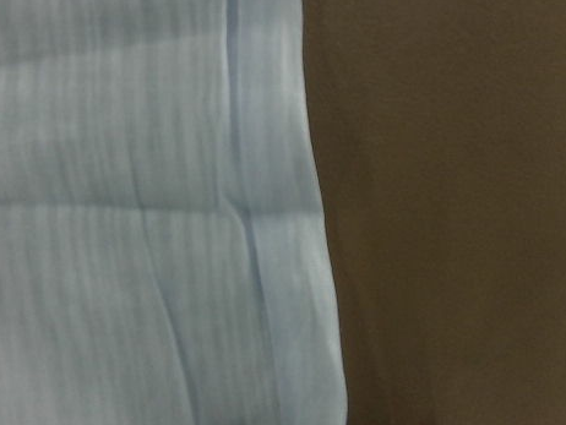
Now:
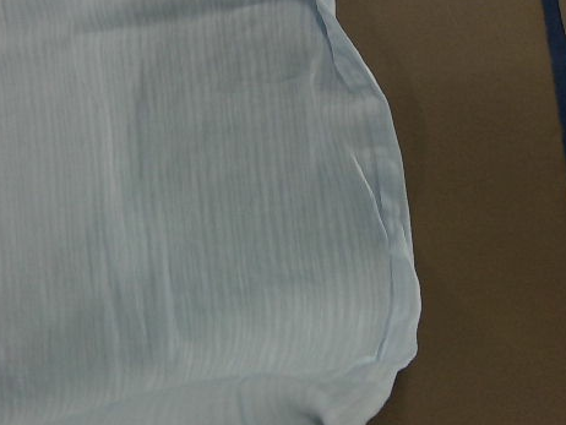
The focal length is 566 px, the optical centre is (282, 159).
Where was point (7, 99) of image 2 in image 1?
out of view
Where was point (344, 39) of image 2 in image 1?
out of view
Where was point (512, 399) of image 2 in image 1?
[454, 58]
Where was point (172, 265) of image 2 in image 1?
out of view
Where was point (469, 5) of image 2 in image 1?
out of view
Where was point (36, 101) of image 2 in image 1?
out of view
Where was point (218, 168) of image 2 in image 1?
out of view
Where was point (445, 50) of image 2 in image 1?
out of view
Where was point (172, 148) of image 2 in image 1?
out of view
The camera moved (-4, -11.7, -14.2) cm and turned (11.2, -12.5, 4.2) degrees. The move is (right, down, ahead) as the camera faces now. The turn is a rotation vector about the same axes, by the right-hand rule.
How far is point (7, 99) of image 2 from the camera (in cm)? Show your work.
In image 1: out of view, so can't triangulate
Depth ≈ 33.7 cm
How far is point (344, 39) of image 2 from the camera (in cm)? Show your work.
In image 1: out of view, so can't triangulate
Depth ≈ 29.0 cm
